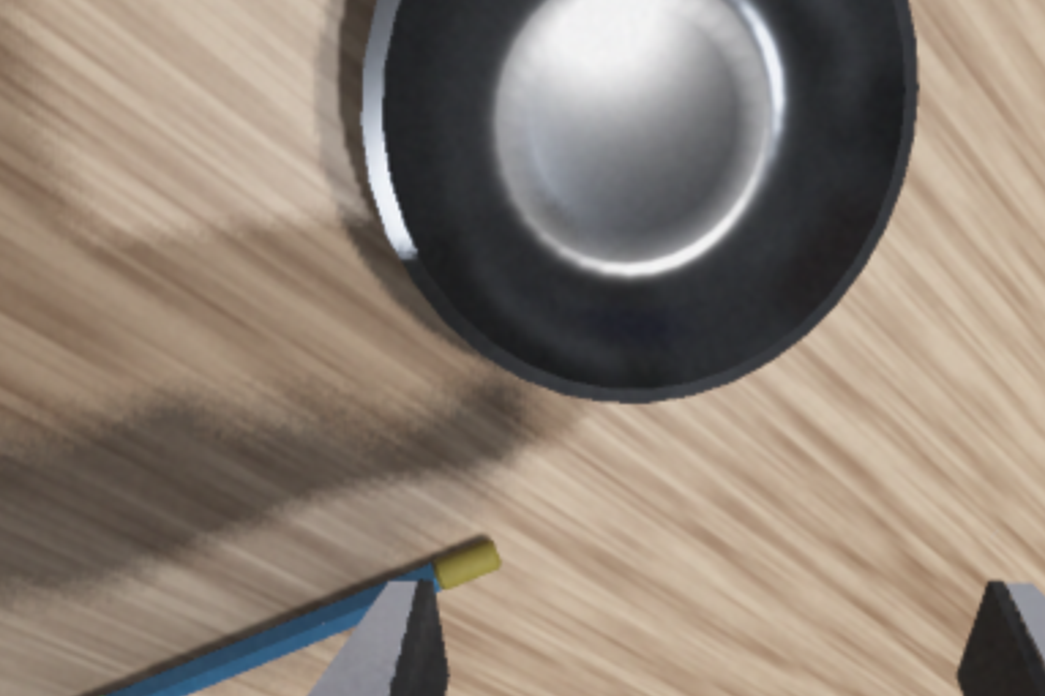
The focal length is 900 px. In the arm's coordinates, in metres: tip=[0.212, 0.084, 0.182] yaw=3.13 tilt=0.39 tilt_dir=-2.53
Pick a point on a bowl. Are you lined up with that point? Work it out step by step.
Bowl: at (639, 121)
Where the gripper would land: (527, 363)
Offset right in the picture ≈ 0.023 m
Offset up in the picture ≈ 0.048 m
Picture right, in the arm's axes = (cos(yaw), sin(yaw)) = (cos(3.13), sin(3.13)) = (-1.000, 0.012)
Picture up, in the arm's axes = (-sin(yaw), cos(yaw)) = (-0.012, -1.000)
Move = offset right × picture right + offset up × picture up = 0.023 × (-1.000, 0.012) + 0.048 × (-0.012, -1.000) = (-0.024, -0.048) m
New position = tip + move = (0.212, 0.084) + (-0.024, -0.048) = (0.188, 0.036) m
Distance to move = √((-0.024)² + (-0.048)²) = 0.054 m
Lined up (within 0.02 m)? 0.054 ≥ 0.02, so no
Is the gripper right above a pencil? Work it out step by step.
Pencil: at (197, 675)
Where the gripper would land: (527, 363)
Offset right in the picture ≈ -0.070 m
Offset up in the picture ≈ -0.056 m
Picture right, in the arm's axes = (cos(yaw), sin(yaw)) = (cos(3.13), sin(3.13)) = (-1.000, 0.012)
Picture up, in the arm's axes = (-sin(yaw), cos(yaw)) = (-0.012, -1.000)
Move = offset right × picture right + offset up × picture up = -0.070 × (-1.000, 0.012) + (-0.056) × (-0.012, -1.000) = (0.071, 0.055) m
New position = tip + move = (0.212, 0.084) + (0.071, 0.055) = (0.283, 0.139) m
Distance to move = √(0.071² + 0.055²) = 0.090 m
Lined up (within 0.02 m)? 0.090 ≥ 0.02, so no
